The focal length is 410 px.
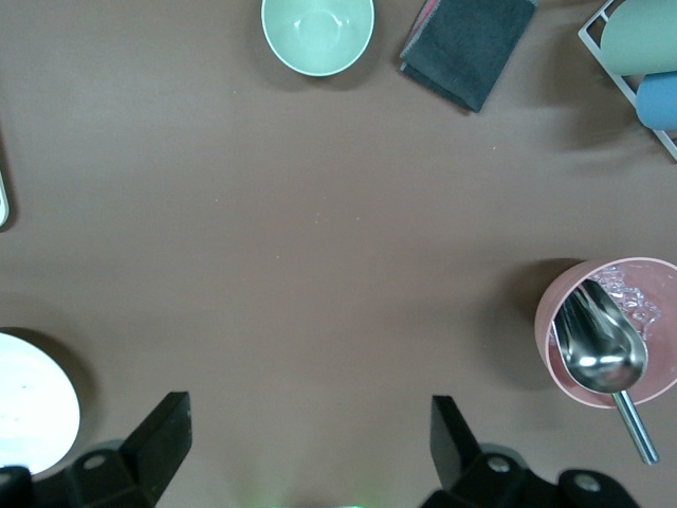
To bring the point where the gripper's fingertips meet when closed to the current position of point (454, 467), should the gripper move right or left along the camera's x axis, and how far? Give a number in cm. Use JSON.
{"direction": "right", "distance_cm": 4.4}

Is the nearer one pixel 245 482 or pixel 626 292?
pixel 626 292

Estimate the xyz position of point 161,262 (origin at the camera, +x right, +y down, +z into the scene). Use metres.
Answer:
(-0.238, 0.010, 0.541)

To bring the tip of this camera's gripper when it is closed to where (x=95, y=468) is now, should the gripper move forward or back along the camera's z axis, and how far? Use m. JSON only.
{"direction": "back", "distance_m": 0.061}

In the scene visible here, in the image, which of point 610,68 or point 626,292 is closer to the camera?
point 610,68

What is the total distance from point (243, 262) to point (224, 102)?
0.20 metres

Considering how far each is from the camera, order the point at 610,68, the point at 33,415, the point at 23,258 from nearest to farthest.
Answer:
1. the point at 610,68
2. the point at 23,258
3. the point at 33,415

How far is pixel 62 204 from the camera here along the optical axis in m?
0.52

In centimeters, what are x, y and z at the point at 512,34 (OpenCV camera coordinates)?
(20.1, -26.0, 47.6)

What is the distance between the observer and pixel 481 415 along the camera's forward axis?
60.9 cm

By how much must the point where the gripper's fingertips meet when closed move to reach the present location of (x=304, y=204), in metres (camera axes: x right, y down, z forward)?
(-0.037, -0.125, 0.364)

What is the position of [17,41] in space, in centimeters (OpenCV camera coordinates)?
(-37.8, -25.0, 47.5)

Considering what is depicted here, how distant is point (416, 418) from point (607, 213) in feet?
1.28

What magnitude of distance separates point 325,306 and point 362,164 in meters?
0.20

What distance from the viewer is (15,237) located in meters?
0.53

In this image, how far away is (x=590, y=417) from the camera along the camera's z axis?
2.019 ft

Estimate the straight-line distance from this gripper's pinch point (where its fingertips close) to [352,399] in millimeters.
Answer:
459

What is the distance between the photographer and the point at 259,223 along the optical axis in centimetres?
53.2

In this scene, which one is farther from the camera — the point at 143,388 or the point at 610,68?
the point at 143,388

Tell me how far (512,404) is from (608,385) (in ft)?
0.47

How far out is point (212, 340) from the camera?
0.57m

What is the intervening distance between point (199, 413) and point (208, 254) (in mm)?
240

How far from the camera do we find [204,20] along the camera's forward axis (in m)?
0.47

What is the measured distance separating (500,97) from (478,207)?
13.8 centimetres

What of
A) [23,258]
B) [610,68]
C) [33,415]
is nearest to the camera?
[610,68]

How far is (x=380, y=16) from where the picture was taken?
479 mm

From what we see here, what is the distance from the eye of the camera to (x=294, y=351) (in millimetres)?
576
